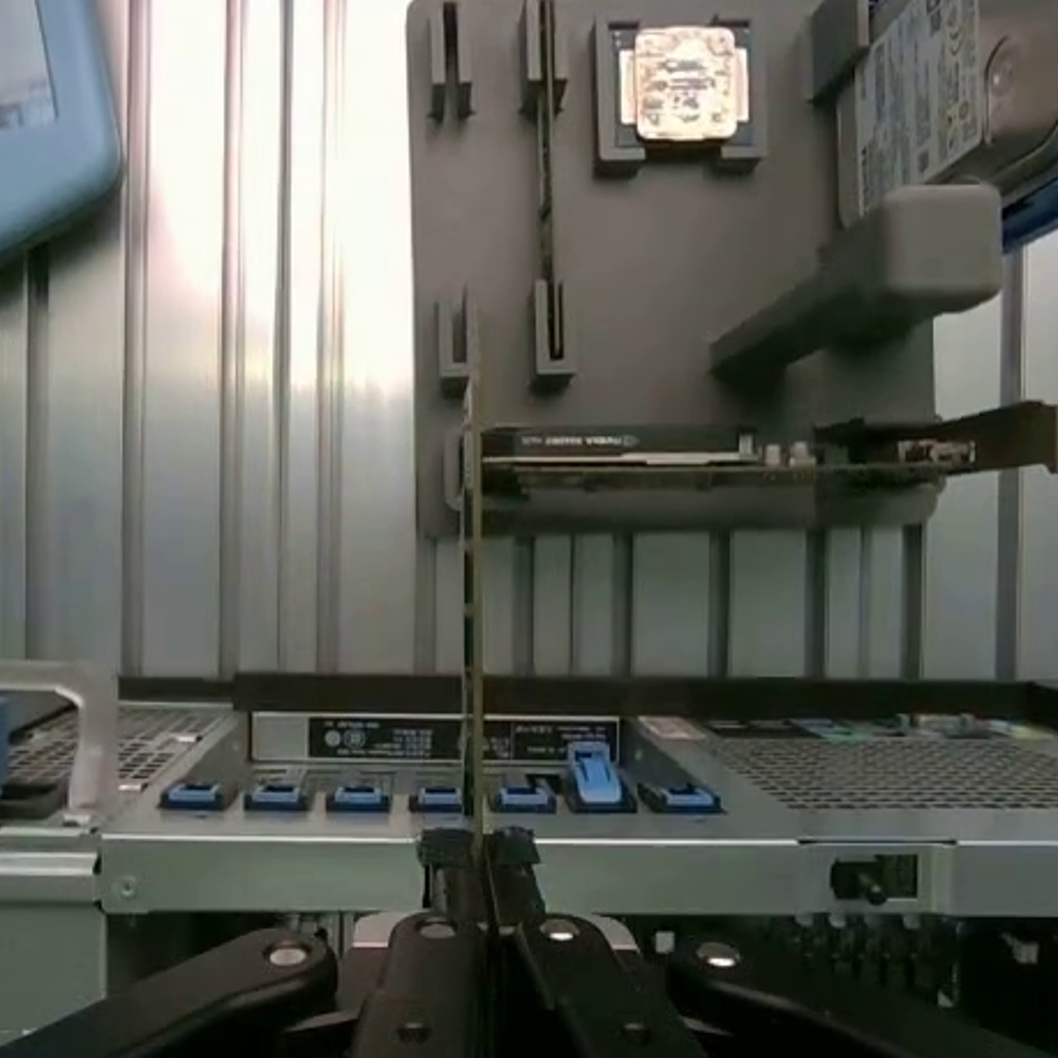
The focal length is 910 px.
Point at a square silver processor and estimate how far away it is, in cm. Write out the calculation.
Position in the image: (689, 68)
Edges: (634, 84), (747, 84)
Apparent size = 747 − 634 = 113 px
Physical size ≈ 4.4 cm
Depth = focal length × physical size / apparent size = 910 × 4.4 / 113 = 35.4 cm
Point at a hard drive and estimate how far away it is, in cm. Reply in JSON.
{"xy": [1003, 91], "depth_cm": 25.4}
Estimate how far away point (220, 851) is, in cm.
20.0
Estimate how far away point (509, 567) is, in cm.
37.0
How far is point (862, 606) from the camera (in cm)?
37.0
